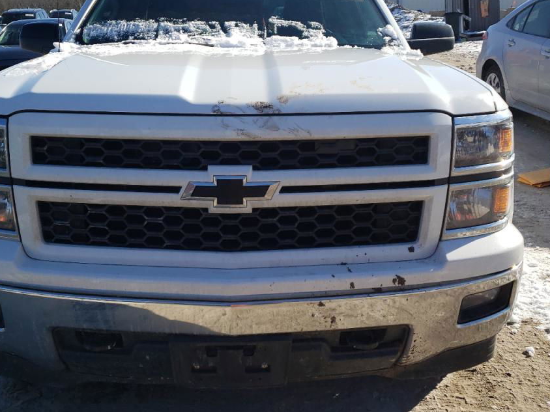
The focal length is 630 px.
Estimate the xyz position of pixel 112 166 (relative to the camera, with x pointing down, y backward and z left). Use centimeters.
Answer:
(-13, -206, 54)

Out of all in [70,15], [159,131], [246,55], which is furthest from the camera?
[70,15]

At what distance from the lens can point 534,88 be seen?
728 centimetres

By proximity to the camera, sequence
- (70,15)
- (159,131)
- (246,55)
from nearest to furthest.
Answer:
1. (159,131)
2. (246,55)
3. (70,15)

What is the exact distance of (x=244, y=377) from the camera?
211cm

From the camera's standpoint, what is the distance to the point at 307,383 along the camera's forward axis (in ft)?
9.33

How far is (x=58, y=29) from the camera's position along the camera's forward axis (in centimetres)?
342

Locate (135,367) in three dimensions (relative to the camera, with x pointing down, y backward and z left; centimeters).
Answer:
(54, -212, 47)

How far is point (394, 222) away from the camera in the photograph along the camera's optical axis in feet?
7.22

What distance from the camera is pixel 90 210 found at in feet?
6.93

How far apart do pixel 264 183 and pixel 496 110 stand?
2.91 feet

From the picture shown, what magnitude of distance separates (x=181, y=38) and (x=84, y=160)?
1.35 metres

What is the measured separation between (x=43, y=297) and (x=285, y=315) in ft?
2.58

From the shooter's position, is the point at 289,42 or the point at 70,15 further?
the point at 70,15

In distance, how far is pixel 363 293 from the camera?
6.80 ft

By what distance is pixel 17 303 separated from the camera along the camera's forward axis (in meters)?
2.07

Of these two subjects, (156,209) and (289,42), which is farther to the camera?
(289,42)

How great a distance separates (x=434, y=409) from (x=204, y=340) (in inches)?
47.6

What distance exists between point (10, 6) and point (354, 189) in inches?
2680

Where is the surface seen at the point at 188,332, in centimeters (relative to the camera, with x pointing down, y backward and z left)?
(41, -203, 28)

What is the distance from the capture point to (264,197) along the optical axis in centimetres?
203

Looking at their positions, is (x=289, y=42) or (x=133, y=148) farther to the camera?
(x=289, y=42)

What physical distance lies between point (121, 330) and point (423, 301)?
3.26 feet
